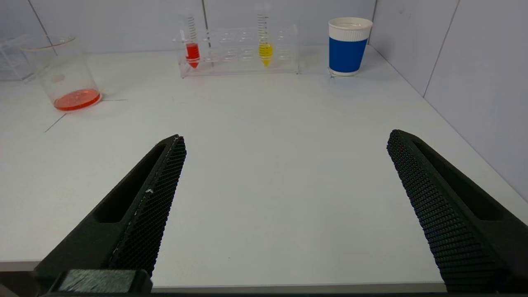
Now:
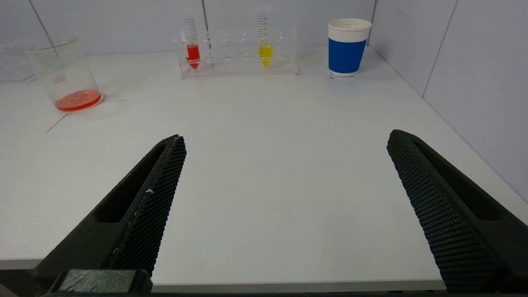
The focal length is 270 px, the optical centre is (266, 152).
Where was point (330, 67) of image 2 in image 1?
[330, 67]
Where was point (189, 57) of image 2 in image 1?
[188, 57]
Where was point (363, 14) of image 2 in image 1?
[364, 13]
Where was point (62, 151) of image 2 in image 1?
[60, 150]
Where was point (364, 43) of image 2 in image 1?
[364, 42]
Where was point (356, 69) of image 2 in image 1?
[357, 68]
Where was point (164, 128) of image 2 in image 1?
[163, 128]
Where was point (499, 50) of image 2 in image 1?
[502, 50]
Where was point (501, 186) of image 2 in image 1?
[503, 186]
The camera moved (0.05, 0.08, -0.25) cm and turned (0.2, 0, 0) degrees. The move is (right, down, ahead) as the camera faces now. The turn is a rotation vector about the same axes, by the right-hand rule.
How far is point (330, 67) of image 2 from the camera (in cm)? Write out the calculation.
In image 1: (330, 67)
Lens distortion: small
With the camera's turn undone = (330, 67) rotated by (-0.2, 0, 0) degrees = (330, 68)
Shift in y = 68 - 67 = 1 px, too small to triangulate
Depth by eye ≈ 52.6 cm
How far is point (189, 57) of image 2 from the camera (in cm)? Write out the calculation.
In image 1: (188, 57)
Lens distortion: small
With the camera's turn undone = (188, 57) rotated by (-0.2, 0, 0) degrees = (188, 58)
Shift in x = 188 - 189 = -1 px, too small to triangulate
Depth by eye ≈ 53.2 cm
